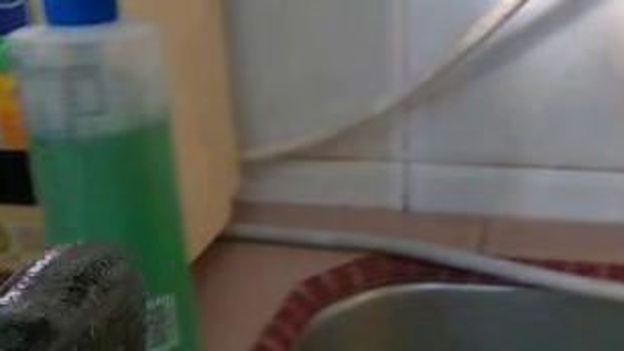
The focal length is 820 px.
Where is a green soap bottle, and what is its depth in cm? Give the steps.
Position in the image: (90, 69)
Endpoints: (37, 195), (175, 170)
Size in the image = √((175 − 37)² + (195 − 170)²) = 140 px
True size ≈ 5.7 cm
Depth = focal length × true size ÷ size in the image = 820 × 5.7 ÷ 140 = 33.4 cm
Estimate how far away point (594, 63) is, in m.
0.515
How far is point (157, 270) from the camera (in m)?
0.353
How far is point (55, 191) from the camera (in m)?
0.332
